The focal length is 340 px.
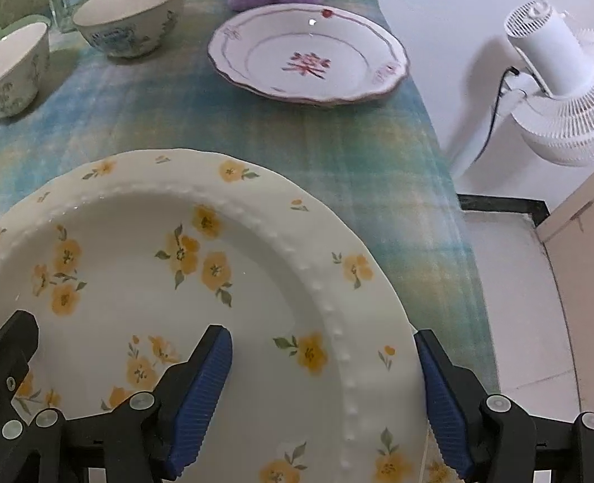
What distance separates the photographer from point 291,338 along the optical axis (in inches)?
4.54

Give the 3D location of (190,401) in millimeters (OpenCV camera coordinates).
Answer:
(-28, 41, 79)

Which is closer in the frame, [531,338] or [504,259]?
[531,338]

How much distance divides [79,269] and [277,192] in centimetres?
9.4

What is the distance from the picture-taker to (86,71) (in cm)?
29.1

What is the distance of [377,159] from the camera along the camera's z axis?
245 millimetres

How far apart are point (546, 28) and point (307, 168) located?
41.5 cm

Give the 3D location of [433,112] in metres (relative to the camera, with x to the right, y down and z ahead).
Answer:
(0.308, -0.297, 0.704)

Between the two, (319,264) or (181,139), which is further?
(181,139)

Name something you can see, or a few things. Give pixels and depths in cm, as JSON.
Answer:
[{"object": "plaid counter", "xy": [166, 126], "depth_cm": 25.1}, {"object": "red-trimmed plate", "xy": [309, 56], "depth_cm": 29.6}, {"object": "yellow-flowered plate", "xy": [166, 288], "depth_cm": 13.3}]

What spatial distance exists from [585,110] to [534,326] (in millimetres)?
824

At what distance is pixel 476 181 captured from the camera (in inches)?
38.12

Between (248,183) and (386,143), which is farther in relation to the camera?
(386,143)

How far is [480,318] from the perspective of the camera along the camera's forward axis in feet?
0.631

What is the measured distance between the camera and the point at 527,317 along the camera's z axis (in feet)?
3.055

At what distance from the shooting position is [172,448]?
64 millimetres

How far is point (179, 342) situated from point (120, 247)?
0.157ft

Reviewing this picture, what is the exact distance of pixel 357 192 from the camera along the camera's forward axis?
0.754 ft
